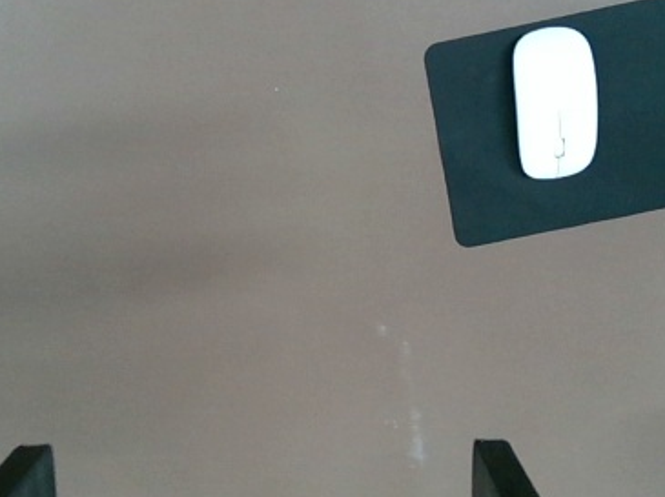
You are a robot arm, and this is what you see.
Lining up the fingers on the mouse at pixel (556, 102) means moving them 18.9cm to the right and 9.3cm up.
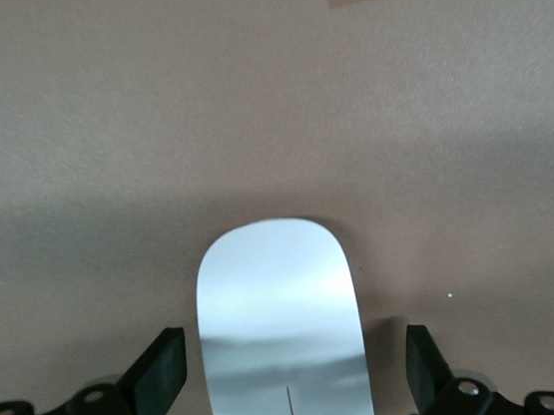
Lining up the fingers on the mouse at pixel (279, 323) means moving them 0.5cm to the left and 1.5cm up.
